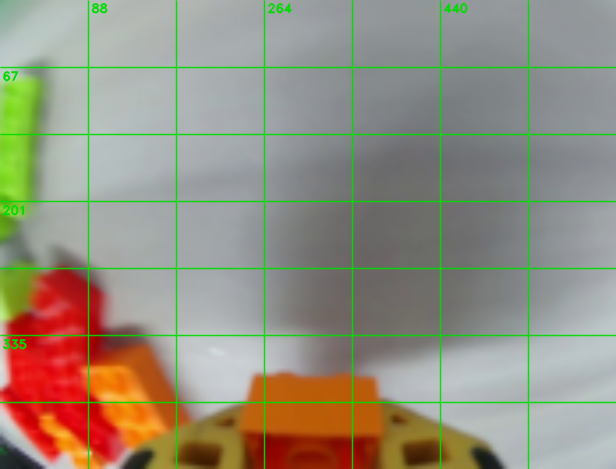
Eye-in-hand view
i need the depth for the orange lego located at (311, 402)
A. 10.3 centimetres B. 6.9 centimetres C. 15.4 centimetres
B. 6.9 centimetres
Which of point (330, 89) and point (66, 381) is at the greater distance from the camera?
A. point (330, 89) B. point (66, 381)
B. point (66, 381)
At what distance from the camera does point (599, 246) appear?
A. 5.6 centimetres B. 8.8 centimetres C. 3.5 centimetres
B. 8.8 centimetres
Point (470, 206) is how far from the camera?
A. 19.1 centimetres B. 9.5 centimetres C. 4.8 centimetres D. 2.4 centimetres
B. 9.5 centimetres
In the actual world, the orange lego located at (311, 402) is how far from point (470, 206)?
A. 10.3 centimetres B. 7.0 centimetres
B. 7.0 centimetres
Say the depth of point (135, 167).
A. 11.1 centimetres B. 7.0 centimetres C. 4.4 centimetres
A. 11.1 centimetres
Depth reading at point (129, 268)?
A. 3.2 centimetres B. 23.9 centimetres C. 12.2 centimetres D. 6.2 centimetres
C. 12.2 centimetres
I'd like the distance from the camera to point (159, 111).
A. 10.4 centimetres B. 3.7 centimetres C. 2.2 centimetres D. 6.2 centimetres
A. 10.4 centimetres
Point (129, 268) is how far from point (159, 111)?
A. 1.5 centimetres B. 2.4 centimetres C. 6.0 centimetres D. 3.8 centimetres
C. 6.0 centimetres
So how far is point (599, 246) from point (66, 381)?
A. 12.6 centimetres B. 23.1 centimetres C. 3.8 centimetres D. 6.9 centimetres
B. 23.1 centimetres
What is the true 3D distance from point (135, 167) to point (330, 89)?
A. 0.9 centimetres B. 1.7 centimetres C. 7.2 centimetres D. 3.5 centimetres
C. 7.2 centimetres
